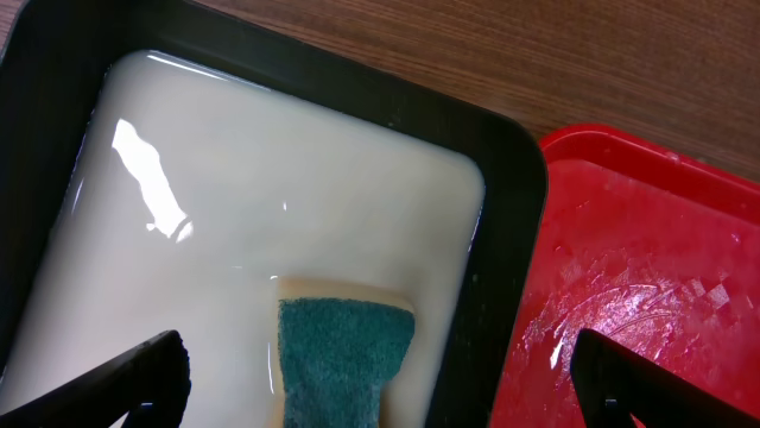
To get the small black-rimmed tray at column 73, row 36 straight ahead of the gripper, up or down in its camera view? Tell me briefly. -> Up in the wrist-cam view.
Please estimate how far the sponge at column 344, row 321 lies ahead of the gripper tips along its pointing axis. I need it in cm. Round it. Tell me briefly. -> Estimated 4 cm.
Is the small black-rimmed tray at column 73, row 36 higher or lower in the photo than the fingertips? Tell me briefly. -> The small black-rimmed tray at column 73, row 36 is higher in the photo.
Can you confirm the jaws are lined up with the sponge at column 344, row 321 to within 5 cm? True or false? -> True
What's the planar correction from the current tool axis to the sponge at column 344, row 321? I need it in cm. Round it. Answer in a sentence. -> It's 1 cm to the left and 3 cm down in the gripper's frame.
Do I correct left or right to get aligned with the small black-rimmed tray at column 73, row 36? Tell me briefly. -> Hmm, left.
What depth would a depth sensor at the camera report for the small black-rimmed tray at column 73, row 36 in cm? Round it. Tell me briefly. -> Looks like 13 cm.
